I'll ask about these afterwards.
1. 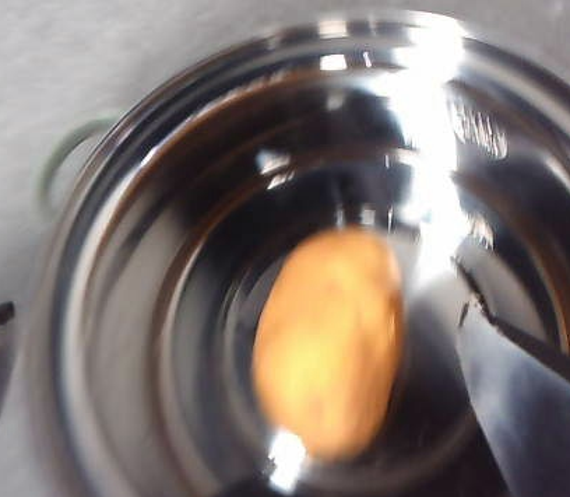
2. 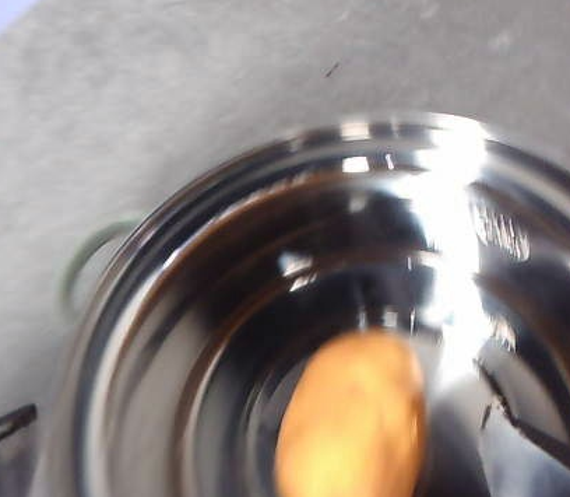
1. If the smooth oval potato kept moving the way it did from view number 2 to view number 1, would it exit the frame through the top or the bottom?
the top
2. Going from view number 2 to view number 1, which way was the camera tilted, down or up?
down
